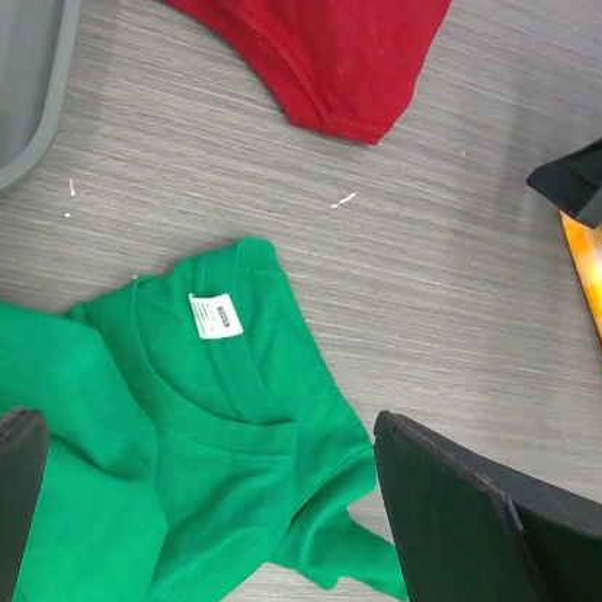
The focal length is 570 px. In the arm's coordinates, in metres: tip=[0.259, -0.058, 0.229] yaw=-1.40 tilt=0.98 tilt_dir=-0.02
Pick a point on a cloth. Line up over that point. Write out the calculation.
Cloth: at (157, 516)
Going straight down, the gripper lands at: (128, 408)
Offset right in the image ≈ 0.015 m
Offset up in the image ≈ -0.057 m
Image right, in the arm's axes = (cos(yaw), sin(yaw)) = (cos(-1.40), sin(-1.40)) = (0.170, -0.985)
Image up, in the arm's axes = (-sin(yaw), cos(yaw)) = (0.985, 0.170)
Move = offset right × image right + offset up × image up = 0.015 × (0.170, -0.985) + (-0.057) × (0.985, 0.170) = (-0.054, -0.024) m
Goal = tip + move = (0.259, -0.058) + (-0.054, -0.024) = (0.205, -0.082) m
Length of the move = √((-0.054)² + (-0.024)²) = 0.059 m
Already lined up (within 0.02 m)? 0.059 ≥ 0.02, so no
